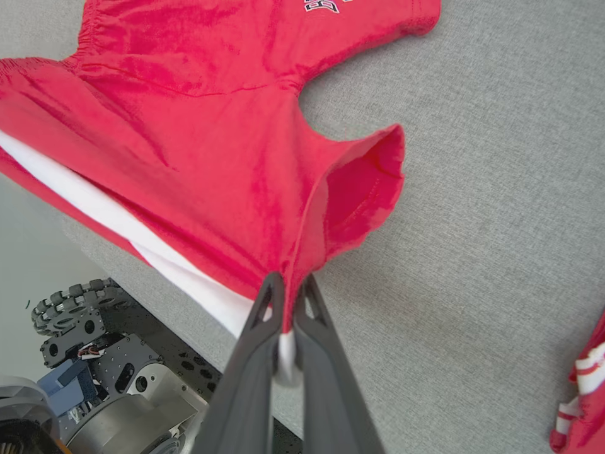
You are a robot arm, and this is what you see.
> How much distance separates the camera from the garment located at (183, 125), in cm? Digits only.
23.1
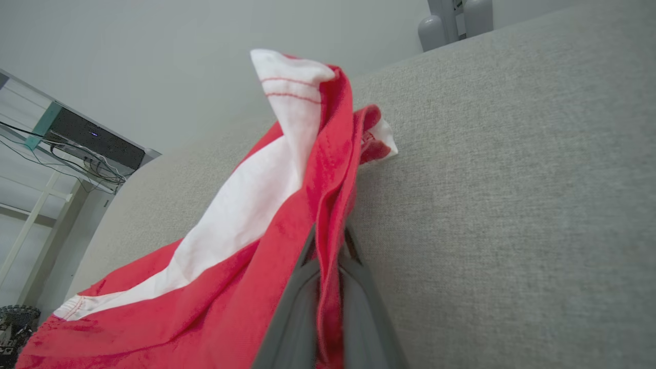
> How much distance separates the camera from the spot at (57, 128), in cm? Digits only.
103.2
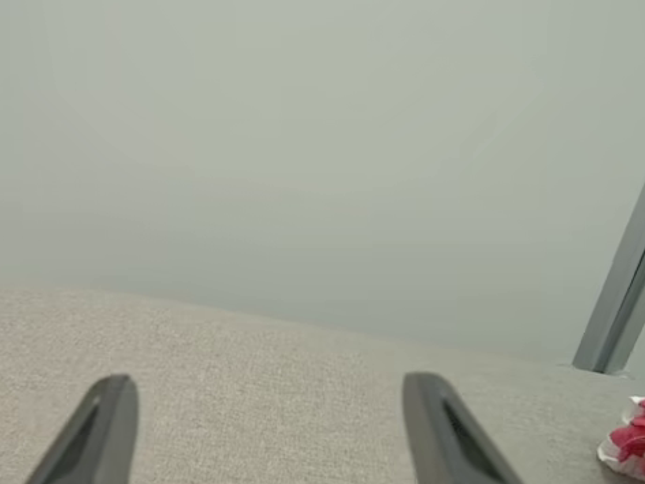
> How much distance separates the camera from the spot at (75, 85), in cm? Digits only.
69.3
